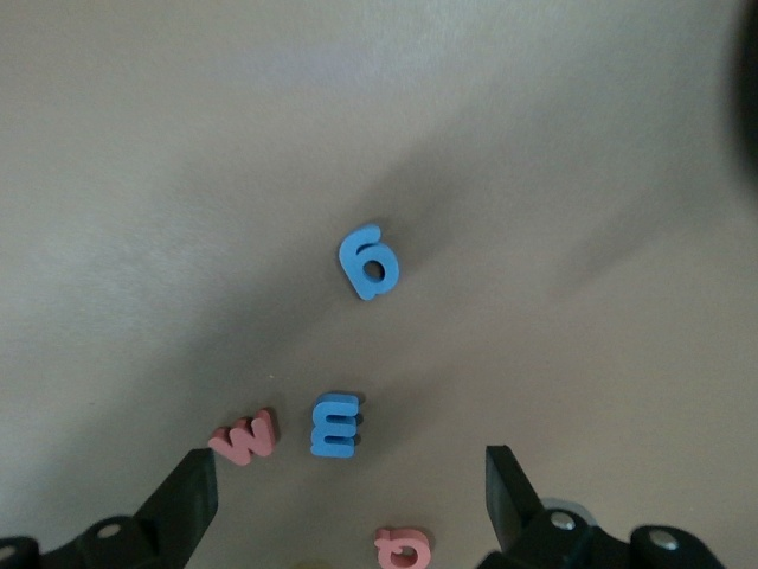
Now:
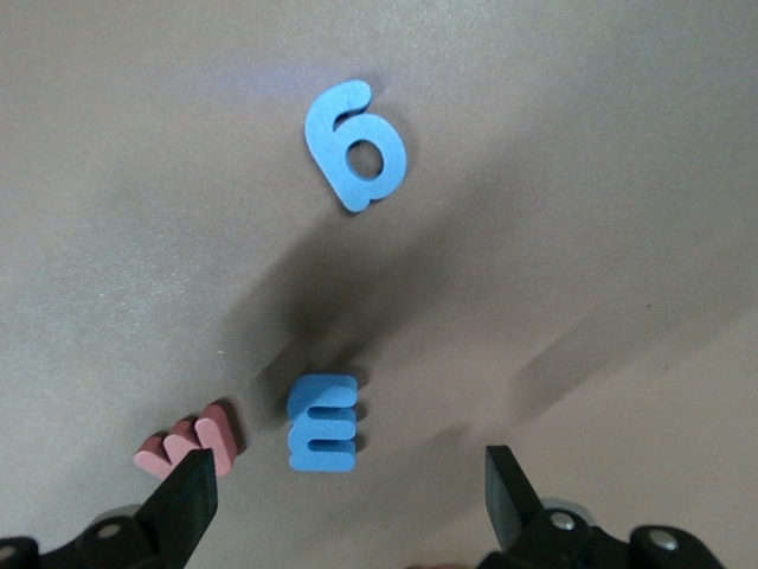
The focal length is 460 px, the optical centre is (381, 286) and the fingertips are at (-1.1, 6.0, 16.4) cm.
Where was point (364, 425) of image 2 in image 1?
[361, 428]
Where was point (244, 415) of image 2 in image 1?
[282, 417]
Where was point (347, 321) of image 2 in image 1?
[356, 362]
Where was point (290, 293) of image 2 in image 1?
[320, 343]
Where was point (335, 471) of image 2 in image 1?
[340, 457]
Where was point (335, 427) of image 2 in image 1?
[342, 428]
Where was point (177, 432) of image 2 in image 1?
[237, 426]
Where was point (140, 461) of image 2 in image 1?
[212, 445]
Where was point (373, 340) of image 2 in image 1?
[372, 374]
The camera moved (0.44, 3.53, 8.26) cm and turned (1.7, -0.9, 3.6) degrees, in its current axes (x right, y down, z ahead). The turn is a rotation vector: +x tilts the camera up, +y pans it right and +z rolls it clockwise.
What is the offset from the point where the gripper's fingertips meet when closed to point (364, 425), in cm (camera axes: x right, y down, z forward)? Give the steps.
Match in image 1: (361, 428)
Lens distortion: small
Without the rotation = (361, 428) rotated by (-1.7, 0.9, -3.6) degrees = (378, 444)
Disparity in y = 444 - 425 = 19 px
Pixels from centre = 444 - 286 = 158 px
Depth = (focal length · move down - pixels from centre · move ahead) / disparity = (460 · 3.53 - 158 · 8.26) / 19 = (1623.8 - 1305.08) / 19 = 318.72 / 19 = 16.8 cm
Right of the camera = (x - centre x) · depth / focal length = (364 - 381) · 16.8 / 460 = -0.6 cm
Down from the camera = (y - centre y) · depth / focal length = (425 - 286) · 16.8 / 460 = 5.1 cm
From the fingertips = (right, down, depth) - fingertips = (-0.6, 5.1, 16.8) - (-1.1, 6.0, 16.4) = (0.5, -0.9, 0.4) cm
Between the fingers? maybe
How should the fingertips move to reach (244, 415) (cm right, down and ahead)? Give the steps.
Match in image 1: (282, 417)
Lens distortion: small
Without the rotation = (282, 417) rotated by (-1.7, 0.9, -3.6) degrees = (298, 437)
Disparity in x = 298 - 244 = 54 px
Pixels from centre = 298 - 381 = -83 px
Depth = (focal length · move right - pixels from centre · move ahead) / disparity = (460 · 0.44 - (-83) · 8.26) / 54 = (202.4 - (-685.58)) / 54 = 887.98 / 54 = 16.4 cm
Right of the camera = (x - centre x) · depth / focal length = (244 - 381) · 16.4 / 460 = -4.9 cm
Down from the camera = (y - centre y) · depth / focal length = (415 - 286) · 16.4 / 460 = 4.6 cm
From the fingertips = (right, down, depth) - fingertips = (-4.9, 4.6, 16.4) - (-1.1, 6.0, 16.4) = (-3.8, -1.4, 0.0) cm
Between the fingers? maybe
